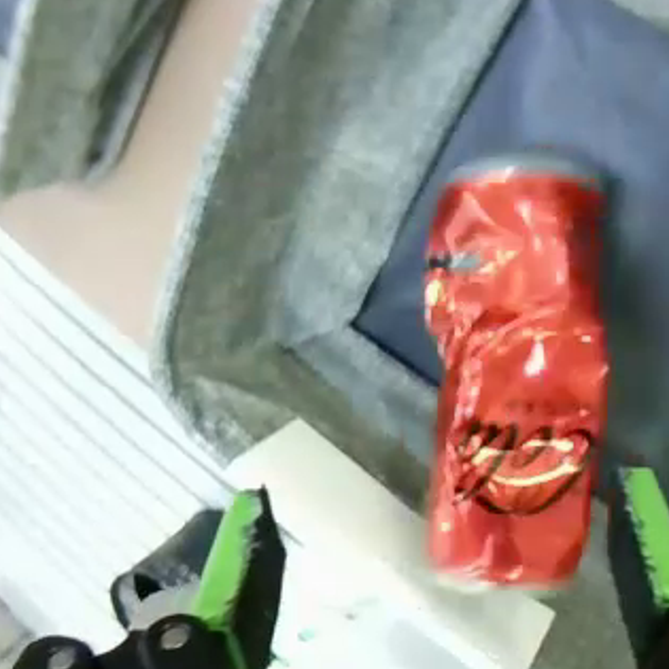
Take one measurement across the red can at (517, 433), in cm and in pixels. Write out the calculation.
Actual size ≈ 12.6 cm
Opposite edges: (515, 166), (519, 587)
Size in pixels = √((519 - 515)² + (587 - 166)²) = 421 px
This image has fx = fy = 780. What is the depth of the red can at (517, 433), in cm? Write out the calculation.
Distance = focal length × actual size / size in pixels = 780 × 12.6 / 421 = 23.3 cm
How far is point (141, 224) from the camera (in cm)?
35.4
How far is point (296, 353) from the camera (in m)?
0.32
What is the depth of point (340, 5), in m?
0.23
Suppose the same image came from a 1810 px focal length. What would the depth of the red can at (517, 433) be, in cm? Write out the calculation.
Distance = focal length × actual size / size in pixels = 1810 × 12.6 / 421 = 54.2 cm
